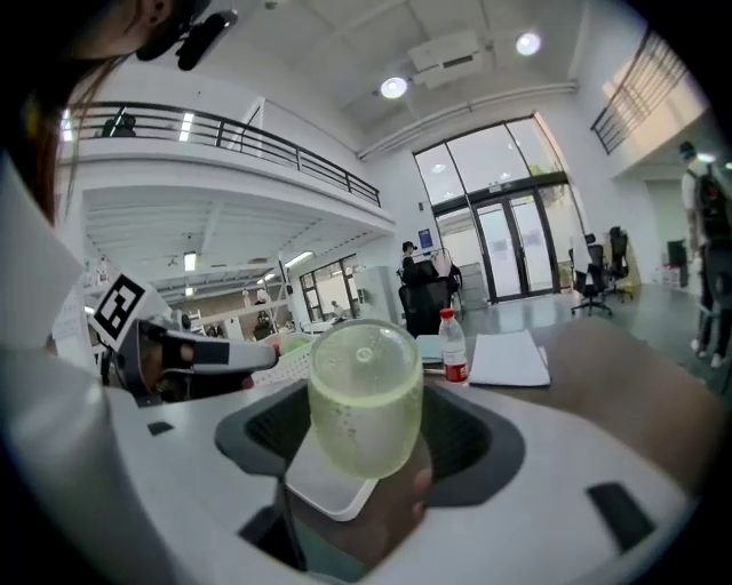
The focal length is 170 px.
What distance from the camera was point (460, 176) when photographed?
330.4cm

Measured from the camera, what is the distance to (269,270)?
187.5 cm

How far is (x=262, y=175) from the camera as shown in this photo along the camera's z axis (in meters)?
1.572

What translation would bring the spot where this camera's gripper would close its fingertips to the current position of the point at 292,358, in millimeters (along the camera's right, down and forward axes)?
(-190, 108, 307)

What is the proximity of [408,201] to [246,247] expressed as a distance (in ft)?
12.753

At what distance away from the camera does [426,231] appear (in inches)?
148.96

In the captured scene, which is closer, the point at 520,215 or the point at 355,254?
the point at 520,215

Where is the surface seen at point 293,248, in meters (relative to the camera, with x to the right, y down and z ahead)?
(-1.911, -1.223, 4.122)

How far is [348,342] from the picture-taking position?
0.289 ft

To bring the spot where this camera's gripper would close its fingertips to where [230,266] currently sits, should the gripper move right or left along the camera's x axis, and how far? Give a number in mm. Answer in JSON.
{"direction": "left", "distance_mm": 1297}

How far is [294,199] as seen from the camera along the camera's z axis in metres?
1.931

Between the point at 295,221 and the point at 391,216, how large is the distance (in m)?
2.329

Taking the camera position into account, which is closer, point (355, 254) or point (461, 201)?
point (461, 201)

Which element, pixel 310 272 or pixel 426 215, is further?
pixel 310 272

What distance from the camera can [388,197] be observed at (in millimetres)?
4111

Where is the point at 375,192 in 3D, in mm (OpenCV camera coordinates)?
(199, -2741, 4142)

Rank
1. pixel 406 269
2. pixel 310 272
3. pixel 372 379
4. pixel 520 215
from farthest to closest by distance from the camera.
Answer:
1. pixel 310 272
2. pixel 520 215
3. pixel 406 269
4. pixel 372 379

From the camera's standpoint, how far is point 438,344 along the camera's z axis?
0.656 meters

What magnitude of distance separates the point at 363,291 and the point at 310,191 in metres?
2.823

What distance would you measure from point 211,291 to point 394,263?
568.7 centimetres

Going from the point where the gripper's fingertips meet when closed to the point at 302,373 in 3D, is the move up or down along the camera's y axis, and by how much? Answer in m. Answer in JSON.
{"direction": "down", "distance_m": 0.158}

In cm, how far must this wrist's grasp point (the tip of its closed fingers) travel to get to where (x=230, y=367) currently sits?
10.6

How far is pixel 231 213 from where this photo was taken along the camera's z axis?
189.4cm

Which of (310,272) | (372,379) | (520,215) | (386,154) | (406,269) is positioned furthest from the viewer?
(310,272)

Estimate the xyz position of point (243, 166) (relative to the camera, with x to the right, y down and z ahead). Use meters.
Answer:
(-1.313, -1.368, 1.316)

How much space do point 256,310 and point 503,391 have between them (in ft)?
6.132

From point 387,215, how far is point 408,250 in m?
1.274
